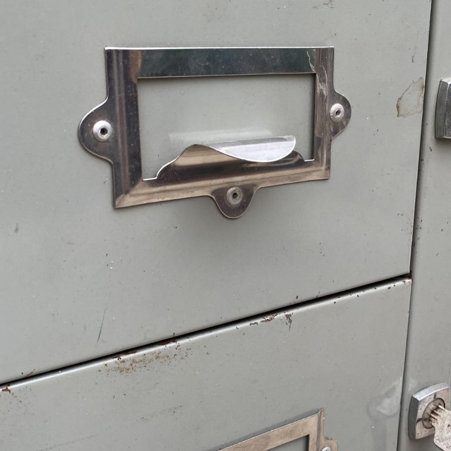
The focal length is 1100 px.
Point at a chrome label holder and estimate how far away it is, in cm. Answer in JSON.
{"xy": [208, 158], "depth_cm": 34.6}
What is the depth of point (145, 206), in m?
0.344
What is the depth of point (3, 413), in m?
0.337
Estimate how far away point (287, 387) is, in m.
0.400
